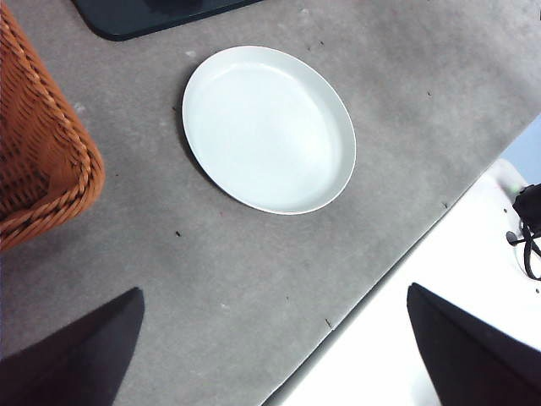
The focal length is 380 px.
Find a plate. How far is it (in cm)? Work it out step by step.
Location: (268, 127)
Edge pixels: (193, 73), (344, 187)
Size in the image = √((344 - 193)² + (187 - 73)²) = 189 px
Actual size ≈ 18.9 cm
Depth = focal length × actual size / size in the image = 380 × 18.9 / 189 = 38.0 cm
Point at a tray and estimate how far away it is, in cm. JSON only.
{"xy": [128, 17], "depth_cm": 37.3}
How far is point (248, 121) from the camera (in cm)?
39.1
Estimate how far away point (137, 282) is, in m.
0.305
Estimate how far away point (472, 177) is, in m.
0.504
